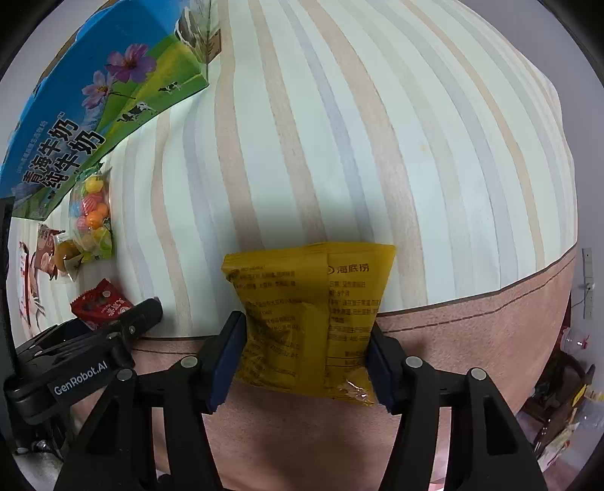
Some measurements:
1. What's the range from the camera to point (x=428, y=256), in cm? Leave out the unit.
11.0
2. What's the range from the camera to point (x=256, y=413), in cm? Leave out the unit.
13.4
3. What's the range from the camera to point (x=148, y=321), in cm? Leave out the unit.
12.9
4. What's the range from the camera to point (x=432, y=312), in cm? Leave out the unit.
11.1
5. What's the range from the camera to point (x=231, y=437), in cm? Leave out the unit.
13.9
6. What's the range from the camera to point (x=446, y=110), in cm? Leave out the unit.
10.4
